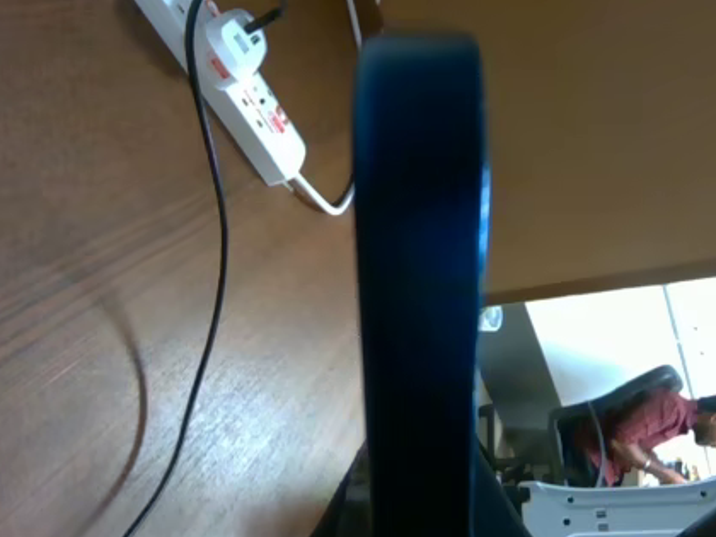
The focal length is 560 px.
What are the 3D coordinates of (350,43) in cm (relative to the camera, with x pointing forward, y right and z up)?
(75.1, -0.8, 30.5)

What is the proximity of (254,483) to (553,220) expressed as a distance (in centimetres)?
61.7

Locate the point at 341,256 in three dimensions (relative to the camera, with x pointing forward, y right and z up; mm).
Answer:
(632, -16, 14)

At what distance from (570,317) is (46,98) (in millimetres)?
2711

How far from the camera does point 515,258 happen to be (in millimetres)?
919

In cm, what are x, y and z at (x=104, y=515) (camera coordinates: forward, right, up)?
(35.7, -15.2, -15.0)

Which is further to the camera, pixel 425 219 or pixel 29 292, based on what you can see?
pixel 29 292

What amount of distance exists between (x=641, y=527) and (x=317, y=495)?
0.28 meters

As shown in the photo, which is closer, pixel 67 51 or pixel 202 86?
pixel 67 51

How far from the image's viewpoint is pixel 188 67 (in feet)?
1.56

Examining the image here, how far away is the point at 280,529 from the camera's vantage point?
18.59 inches

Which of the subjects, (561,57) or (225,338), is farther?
(561,57)

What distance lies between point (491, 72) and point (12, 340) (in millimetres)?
708

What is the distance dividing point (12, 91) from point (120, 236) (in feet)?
0.35

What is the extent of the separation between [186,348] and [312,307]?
0.16 metres

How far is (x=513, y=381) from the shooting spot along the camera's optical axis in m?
2.96

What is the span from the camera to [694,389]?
101.25 inches

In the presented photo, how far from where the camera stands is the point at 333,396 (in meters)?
0.57

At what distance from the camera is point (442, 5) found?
2.675 ft

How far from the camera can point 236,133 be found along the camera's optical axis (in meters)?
0.52

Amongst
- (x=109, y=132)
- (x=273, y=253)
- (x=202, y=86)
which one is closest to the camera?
(x=109, y=132)

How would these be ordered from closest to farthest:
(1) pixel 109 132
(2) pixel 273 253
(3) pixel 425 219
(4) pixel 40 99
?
1. (3) pixel 425 219
2. (4) pixel 40 99
3. (1) pixel 109 132
4. (2) pixel 273 253

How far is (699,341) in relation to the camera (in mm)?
2482
